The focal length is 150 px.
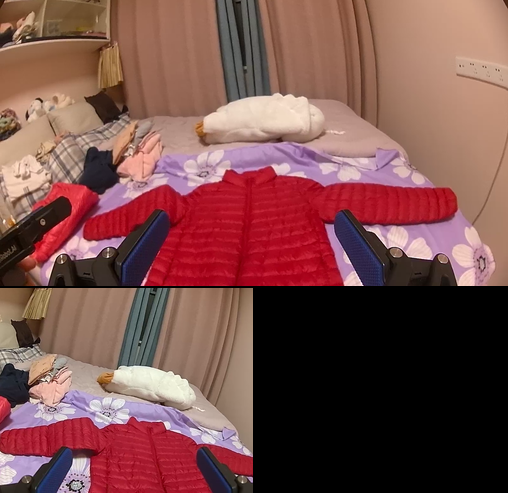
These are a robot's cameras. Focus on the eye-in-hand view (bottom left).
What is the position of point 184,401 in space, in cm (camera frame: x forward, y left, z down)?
(85.5, -35.4, 6.5)

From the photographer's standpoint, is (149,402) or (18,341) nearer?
(149,402)

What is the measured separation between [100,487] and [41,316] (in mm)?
1686

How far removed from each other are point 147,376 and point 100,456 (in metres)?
0.595

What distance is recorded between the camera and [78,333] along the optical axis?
1.522 m

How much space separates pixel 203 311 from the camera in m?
1.364

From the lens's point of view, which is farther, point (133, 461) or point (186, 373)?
point (186, 373)

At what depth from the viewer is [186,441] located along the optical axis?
2.023 ft

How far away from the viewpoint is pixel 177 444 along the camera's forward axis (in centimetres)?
59.3

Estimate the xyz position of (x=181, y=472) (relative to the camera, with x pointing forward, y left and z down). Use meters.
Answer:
(0.424, -0.189, 0.279)

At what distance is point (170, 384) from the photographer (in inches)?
35.15

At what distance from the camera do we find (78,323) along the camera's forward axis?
4.873 feet

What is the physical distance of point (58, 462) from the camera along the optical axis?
0.087 metres

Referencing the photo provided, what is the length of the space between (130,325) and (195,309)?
773 millimetres

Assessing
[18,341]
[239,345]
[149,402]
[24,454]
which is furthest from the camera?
[239,345]

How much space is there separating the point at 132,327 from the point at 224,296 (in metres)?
1.274

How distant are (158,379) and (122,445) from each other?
1.671 feet

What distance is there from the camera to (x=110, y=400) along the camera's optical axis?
2.783 ft

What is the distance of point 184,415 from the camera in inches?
31.74

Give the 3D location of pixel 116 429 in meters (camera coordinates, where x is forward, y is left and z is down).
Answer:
(0.616, 0.042, 0.166)

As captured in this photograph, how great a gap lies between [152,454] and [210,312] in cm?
169.4

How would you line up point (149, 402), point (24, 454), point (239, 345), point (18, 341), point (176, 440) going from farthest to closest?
1. point (239, 345)
2. point (18, 341)
3. point (149, 402)
4. point (176, 440)
5. point (24, 454)

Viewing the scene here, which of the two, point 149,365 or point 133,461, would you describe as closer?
point 133,461
